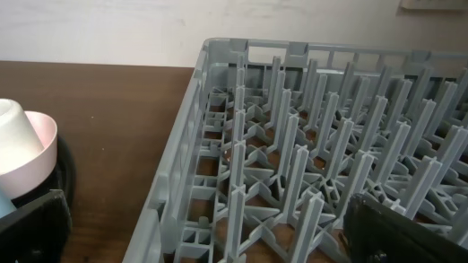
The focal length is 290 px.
| the small white cup located at column 0, row 144 depth along approach from the fingertips | 177 millimetres |
| TCP lateral offset to the small white cup located at column 0, row 144 | 213 millimetres left |
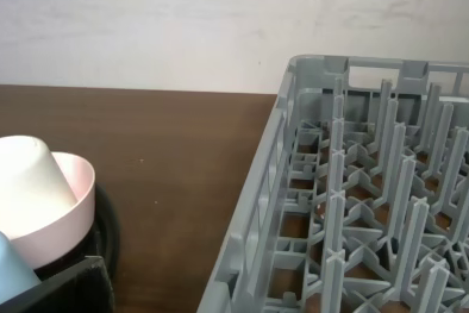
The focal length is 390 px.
| the small white cup located at column 19, row 196 depth along approach from the fingertips | 177 millimetres |
| TCP lateral offset to the small white cup located at column 19, row 196 | 213 millimetres left |
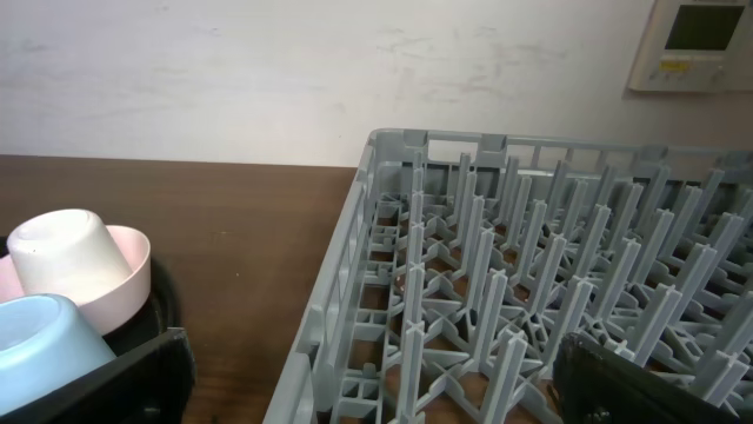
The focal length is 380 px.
| the small white cup located at column 68, row 260 depth along approach from the fingertips | 164 millimetres |
| TCP lateral offset to the small white cup located at column 68, row 260 | 224 millimetres left |
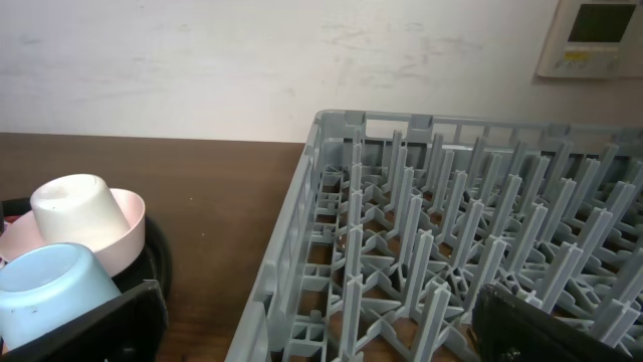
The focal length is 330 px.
| the small white cup located at column 78, row 215 depth along approach from the fingertips | 175 millimetres |
| TCP lateral offset to the small white cup located at column 78, row 215 | 215 millimetres left |
